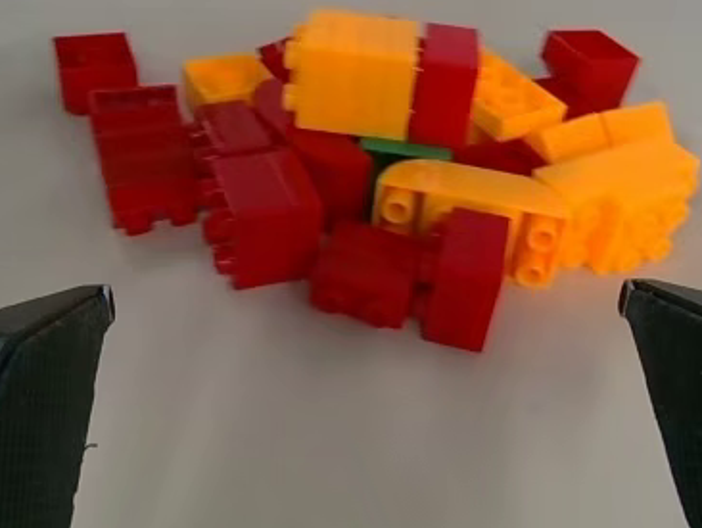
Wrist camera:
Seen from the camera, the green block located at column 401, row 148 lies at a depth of 23.5 centimetres.
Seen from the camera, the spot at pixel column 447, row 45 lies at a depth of 22.7 centimetres.
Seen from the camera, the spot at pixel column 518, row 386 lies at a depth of 21.5 centimetres.
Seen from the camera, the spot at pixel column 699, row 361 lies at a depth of 8.5 centimetres.
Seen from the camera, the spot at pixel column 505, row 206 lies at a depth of 22.6 centimetres.
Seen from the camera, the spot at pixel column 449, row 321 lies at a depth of 21.8 centimetres.
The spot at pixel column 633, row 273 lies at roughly 25.2 centimetres from the camera.
